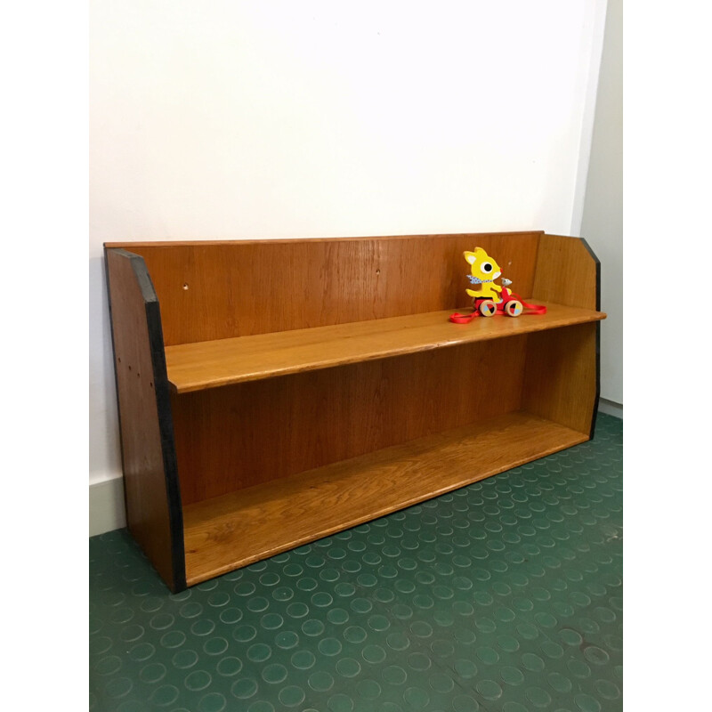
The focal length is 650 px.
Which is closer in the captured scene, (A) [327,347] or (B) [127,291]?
(B) [127,291]

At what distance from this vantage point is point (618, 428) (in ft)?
9.60

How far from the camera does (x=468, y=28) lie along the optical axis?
2387 millimetres

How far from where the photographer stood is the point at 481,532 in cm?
202

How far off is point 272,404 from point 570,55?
6.47ft

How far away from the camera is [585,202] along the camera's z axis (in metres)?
2.99

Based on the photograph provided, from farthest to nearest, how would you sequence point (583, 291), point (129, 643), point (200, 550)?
point (583, 291) → point (200, 550) → point (129, 643)

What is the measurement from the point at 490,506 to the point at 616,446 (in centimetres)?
84

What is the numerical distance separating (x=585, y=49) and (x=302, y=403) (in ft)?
6.52

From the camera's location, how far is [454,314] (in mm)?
2404

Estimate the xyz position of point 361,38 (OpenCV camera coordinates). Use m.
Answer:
(0.02, -1.03, 2.11)

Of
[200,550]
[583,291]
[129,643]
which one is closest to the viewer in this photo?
[129,643]

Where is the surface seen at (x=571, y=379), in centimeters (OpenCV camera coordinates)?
(93, 10, 279)

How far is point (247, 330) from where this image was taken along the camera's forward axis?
2039 mm

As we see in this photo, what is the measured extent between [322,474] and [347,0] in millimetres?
1560

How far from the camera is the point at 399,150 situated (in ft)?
7.55

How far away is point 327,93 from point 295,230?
45cm

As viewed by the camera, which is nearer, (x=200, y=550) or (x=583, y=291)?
(x=200, y=550)

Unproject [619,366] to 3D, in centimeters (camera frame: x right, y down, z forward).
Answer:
(122, 5, 302)

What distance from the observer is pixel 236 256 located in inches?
77.2

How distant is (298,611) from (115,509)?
2.32 ft

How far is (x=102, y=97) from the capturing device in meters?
1.70

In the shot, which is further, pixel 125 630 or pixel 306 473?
pixel 306 473
